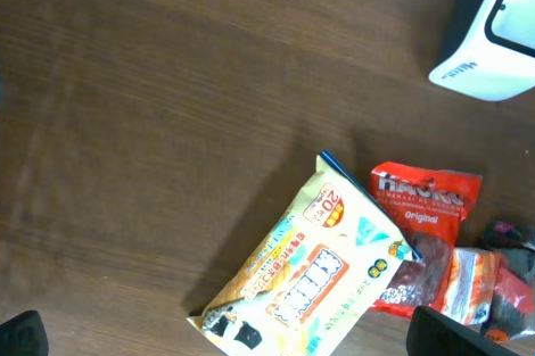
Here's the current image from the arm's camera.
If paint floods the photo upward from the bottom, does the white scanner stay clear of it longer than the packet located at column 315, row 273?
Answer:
Yes
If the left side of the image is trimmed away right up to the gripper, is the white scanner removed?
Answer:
No
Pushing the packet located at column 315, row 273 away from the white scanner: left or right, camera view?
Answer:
Left
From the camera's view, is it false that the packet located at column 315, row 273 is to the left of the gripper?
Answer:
Yes
